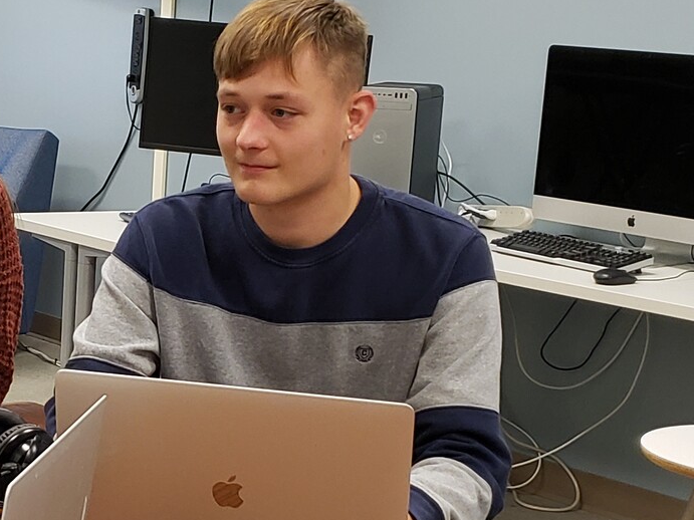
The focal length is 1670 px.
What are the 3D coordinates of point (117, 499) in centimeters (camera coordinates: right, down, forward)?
(-22, 23, 155)

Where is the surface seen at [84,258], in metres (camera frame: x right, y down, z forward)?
(-0.73, -0.01, 4.64)

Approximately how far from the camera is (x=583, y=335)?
4.43 metres

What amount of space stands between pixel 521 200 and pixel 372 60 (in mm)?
642

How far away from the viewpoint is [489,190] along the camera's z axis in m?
4.56

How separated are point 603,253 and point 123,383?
2.58m

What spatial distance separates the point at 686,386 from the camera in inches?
166

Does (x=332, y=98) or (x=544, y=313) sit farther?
(x=544, y=313)

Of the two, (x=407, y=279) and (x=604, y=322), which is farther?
(x=604, y=322)

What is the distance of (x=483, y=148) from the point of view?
457cm

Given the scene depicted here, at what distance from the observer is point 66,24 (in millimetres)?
5810

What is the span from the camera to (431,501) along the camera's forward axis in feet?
5.79

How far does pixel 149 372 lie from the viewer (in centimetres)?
198

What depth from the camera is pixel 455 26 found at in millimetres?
4598

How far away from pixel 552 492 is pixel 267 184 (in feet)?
9.04

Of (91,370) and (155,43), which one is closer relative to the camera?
(91,370)

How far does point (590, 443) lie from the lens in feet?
14.5

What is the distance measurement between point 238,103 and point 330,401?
56cm

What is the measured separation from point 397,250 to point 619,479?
8.30ft

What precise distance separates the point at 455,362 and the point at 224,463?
1.61 feet

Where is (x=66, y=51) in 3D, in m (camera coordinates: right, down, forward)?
(-0.98, -0.73, 5.82)
